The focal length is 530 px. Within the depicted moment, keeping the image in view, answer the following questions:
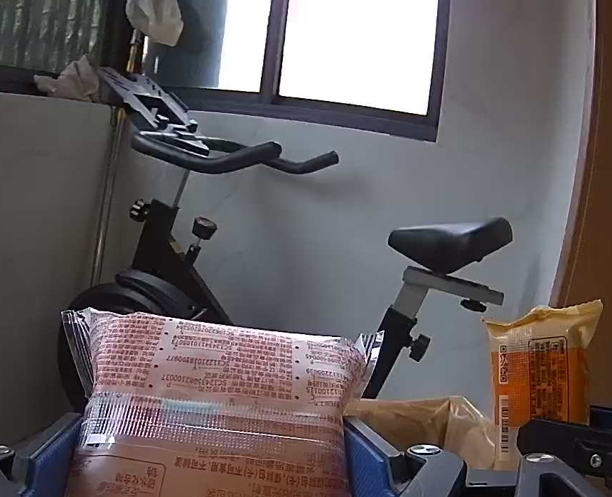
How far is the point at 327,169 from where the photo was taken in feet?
4.368

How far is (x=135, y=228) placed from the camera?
1.487 m

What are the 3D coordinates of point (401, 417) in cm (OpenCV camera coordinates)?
(7.7, 13.0, 39.7)

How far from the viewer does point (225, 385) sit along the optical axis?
5.15 inches

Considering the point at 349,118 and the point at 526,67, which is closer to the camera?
the point at 526,67

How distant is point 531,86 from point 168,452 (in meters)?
1.285

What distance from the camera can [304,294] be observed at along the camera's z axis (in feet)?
4.519

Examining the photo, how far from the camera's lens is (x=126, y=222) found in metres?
1.497

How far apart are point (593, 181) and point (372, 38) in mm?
984

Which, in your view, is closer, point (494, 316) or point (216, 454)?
point (216, 454)

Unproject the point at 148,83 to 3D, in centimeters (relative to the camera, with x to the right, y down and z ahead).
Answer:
(-37.7, -41.8, 124.2)

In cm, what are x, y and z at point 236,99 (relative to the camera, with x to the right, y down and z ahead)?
(-19.7, -44.5, 153.7)

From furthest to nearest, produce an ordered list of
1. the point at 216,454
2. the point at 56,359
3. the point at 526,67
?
the point at 56,359, the point at 526,67, the point at 216,454

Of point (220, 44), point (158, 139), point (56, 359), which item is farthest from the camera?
point (220, 44)

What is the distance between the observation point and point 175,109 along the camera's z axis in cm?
124.3

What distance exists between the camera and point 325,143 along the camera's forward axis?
1.330m

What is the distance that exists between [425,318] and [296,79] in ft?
2.545

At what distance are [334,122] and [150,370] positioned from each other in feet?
4.396

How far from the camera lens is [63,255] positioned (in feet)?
4.536

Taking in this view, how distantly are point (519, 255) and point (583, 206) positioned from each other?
1.917 ft

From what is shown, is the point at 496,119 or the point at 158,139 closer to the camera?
the point at 158,139

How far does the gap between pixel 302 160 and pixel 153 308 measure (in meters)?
0.519

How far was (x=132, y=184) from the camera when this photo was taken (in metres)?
1.496
